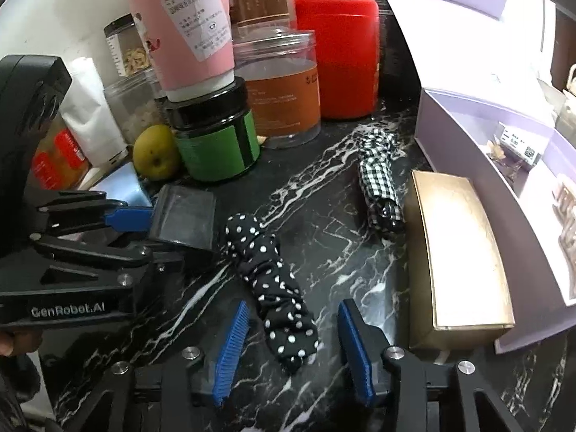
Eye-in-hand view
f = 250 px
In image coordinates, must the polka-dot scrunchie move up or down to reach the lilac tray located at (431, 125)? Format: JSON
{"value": "up"}

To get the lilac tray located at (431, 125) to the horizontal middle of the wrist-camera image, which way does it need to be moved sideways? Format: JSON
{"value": "left"}

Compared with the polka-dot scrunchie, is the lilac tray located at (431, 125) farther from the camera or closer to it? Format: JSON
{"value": "farther"}

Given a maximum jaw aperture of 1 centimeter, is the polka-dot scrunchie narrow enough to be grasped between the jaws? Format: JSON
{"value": false}

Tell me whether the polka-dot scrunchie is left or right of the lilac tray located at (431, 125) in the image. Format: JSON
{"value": "left"}

